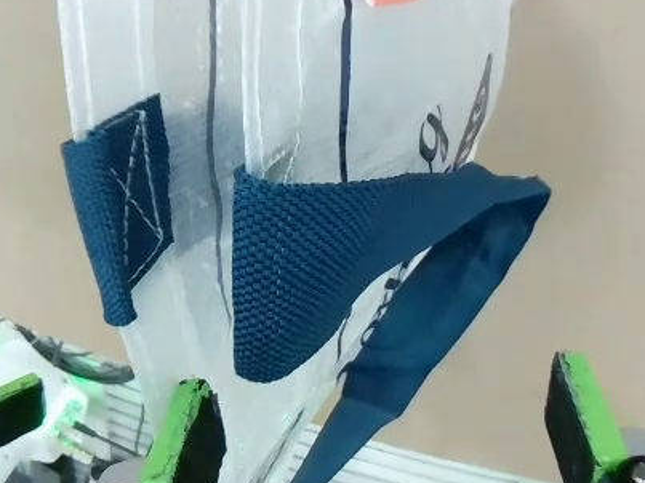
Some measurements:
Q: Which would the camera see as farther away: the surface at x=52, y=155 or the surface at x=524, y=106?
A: The surface at x=52, y=155.
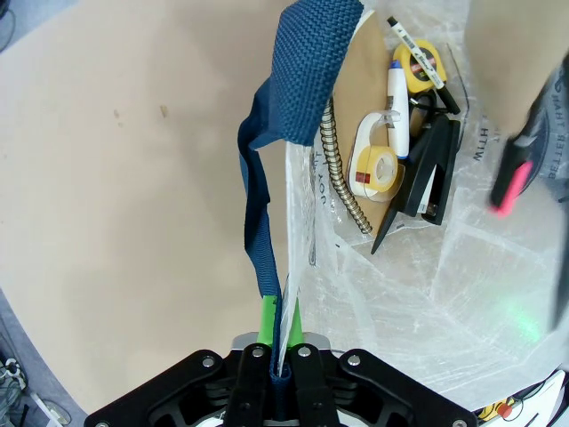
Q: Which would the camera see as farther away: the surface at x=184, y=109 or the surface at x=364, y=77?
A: The surface at x=184, y=109.
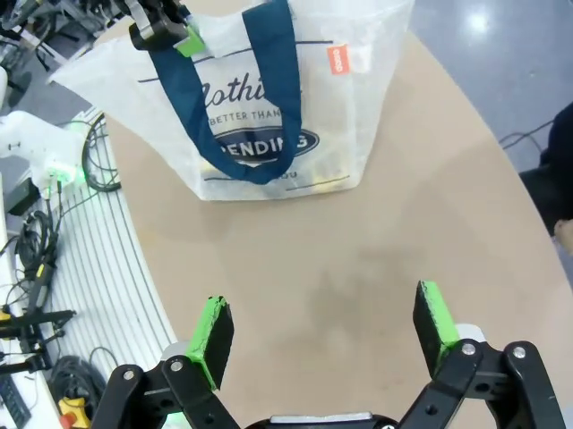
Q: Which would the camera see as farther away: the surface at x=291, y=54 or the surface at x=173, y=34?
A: The surface at x=291, y=54.
